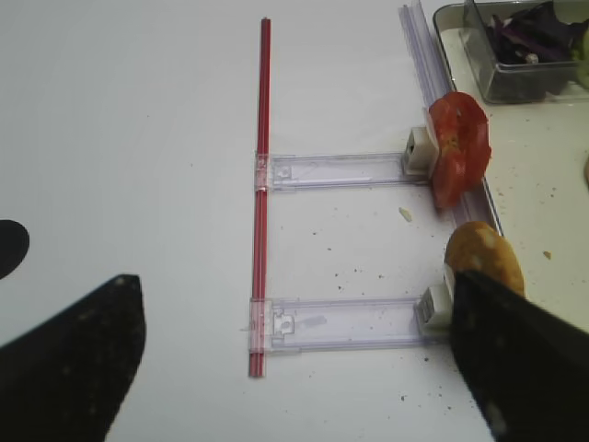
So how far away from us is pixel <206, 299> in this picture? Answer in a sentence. The depth is 33.8 cm.
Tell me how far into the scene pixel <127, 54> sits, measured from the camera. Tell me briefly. 48.9 cm or so.
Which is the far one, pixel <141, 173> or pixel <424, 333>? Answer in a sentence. Pixel <141, 173> is further away.
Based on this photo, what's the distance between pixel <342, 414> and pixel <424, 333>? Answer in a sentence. My estimate is 7.6 cm.
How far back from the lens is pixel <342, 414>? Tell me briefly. 29.4 cm or so.
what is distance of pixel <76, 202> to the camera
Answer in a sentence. It's roughly 38.9 cm from the lens.
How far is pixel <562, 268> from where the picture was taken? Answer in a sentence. The camera is 34.4 cm from pixel <562, 268>.
